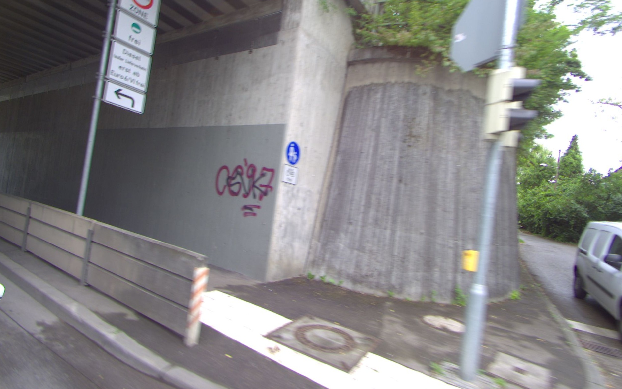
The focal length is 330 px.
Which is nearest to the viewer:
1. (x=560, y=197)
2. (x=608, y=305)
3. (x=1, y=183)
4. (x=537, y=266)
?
(x=608, y=305)

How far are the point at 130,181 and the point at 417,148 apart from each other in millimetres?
6750

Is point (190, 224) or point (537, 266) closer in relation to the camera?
point (190, 224)

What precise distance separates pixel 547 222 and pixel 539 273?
73.8 ft

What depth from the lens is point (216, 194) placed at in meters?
6.33

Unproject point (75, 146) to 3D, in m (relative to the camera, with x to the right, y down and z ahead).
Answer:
(-7.22, -1.39, 10.09)

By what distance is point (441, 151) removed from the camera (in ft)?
20.0

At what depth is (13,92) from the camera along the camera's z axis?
46.1 ft

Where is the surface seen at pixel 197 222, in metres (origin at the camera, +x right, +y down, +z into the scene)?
(-2.26, 0.55, 6.54)

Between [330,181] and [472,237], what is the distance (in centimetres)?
280

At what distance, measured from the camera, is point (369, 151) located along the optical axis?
630 centimetres

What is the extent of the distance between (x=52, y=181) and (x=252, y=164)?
8.95 metres

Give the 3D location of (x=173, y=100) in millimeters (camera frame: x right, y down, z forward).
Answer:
(-3121, -2054, 7492)

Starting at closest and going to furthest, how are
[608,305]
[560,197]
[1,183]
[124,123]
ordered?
1. [608,305]
2. [124,123]
3. [1,183]
4. [560,197]

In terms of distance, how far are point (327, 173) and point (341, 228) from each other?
3.75ft

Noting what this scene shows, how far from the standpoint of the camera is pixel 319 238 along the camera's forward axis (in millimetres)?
6318

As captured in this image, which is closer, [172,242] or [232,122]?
[232,122]

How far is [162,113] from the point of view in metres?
7.66

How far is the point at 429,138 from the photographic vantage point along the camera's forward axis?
6.16 m

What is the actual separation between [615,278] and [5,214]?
10773 mm

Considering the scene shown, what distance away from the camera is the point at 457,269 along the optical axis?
5799mm

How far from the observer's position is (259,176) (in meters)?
5.77

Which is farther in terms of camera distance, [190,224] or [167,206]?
[167,206]
